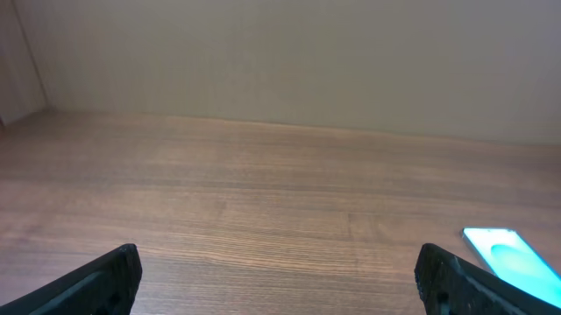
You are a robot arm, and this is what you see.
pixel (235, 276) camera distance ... 28.6 cm
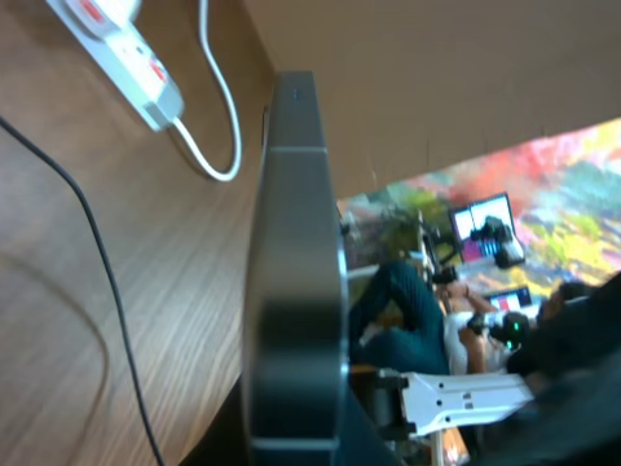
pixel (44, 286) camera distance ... 28.8 cm
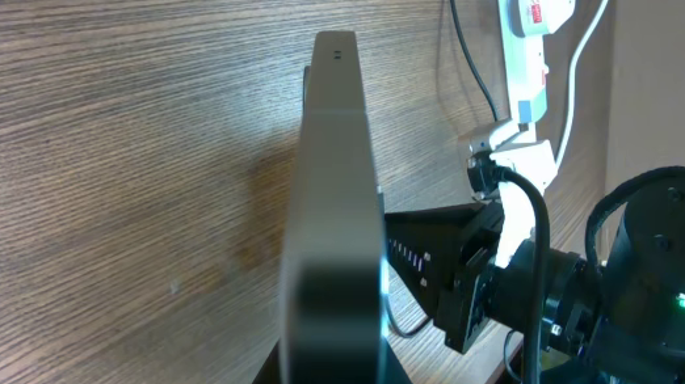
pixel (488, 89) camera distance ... 44.9 cm
